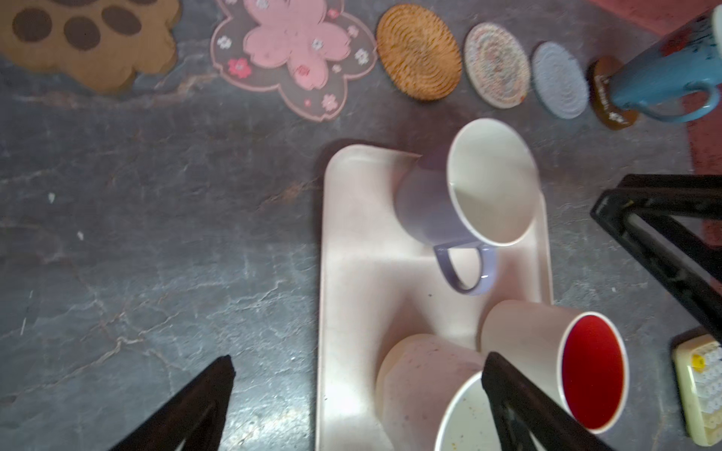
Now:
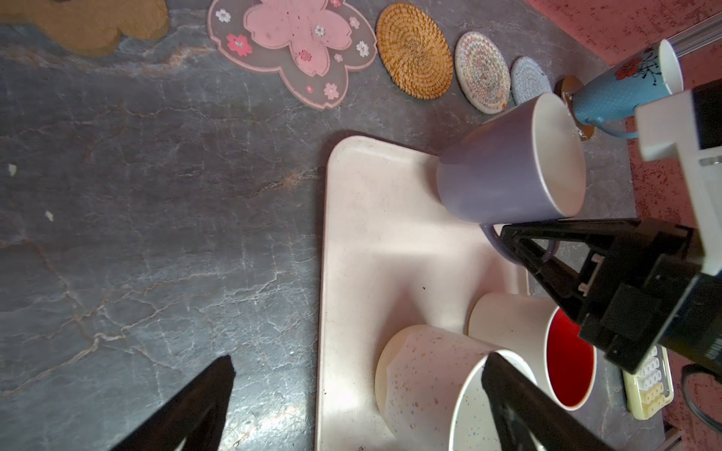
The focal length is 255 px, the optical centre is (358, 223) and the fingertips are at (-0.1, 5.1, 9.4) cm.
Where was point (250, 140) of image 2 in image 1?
[251, 157]
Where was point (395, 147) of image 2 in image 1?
[396, 153]
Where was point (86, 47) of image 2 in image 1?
[107, 87]
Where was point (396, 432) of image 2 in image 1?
[393, 443]
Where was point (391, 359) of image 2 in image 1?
[389, 368]
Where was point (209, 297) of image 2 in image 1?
[215, 305]
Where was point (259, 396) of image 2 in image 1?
[262, 398]
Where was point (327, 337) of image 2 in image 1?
[327, 344]
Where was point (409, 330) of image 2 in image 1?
[410, 339]
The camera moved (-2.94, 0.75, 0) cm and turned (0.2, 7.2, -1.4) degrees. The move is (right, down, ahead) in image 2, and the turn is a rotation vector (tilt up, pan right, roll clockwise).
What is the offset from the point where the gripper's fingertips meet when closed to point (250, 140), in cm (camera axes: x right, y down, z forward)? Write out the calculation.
Same point in image 1: (251, 157)
Lens distortion: small
Without the rotation = (251, 157) rotated by (-0.2, -7.2, 1.4) degrees = (213, 151)
Parallax in x = 213 − 250 = -37 px
Pixels from centre = 213 − 358 = -145 px
Depth = (focal length × move right − pixels from centre × move ahead) ÷ parallax = (255 × (-2.94) − (-145) × 0) ÷ (-37) = (-749.7 − 0) ÷ (-37) = -749.7 ÷ (-37) = 20.3 cm
Right of the camera ≈ -8.6 cm
Down from the camera ≈ -6.2 cm
From the fingertips = (right, down, depth) − fingertips = (-8.6, -6.2, 20.3) − (-0.1, 5.1, 9.4) = (-8.5, -11.3, 10.9) cm
Between the fingers? no
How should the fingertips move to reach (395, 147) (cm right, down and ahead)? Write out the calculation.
Same point in image 1: (396, 153)
Lens distortion: small
Without the rotation = (396, 153) rotated by (-0.2, -7.2, 1.4) degrees = (365, 155)
Parallax in x = 365 − 395 = -30 px
Pixels from centre = 365 − 358 = 7 px
Depth = (focal length × move right − pixels from centre × move ahead) ÷ parallax = (255 × (-2.94) − 7 × 0) ÷ (-30) = (-749.7 − 0) ÷ (-30) = -749.7 ÷ (-30) = 25.0 cm
Right of the camera ≈ 3.6 cm
Down from the camera ≈ -6.9 cm
From the fingertips = (right, down, depth) − fingertips = (3.6, -6.9, 25.0) − (-0.1, 5.1, 9.4) = (3.7, -12.0, 15.6) cm
Between the fingers? no
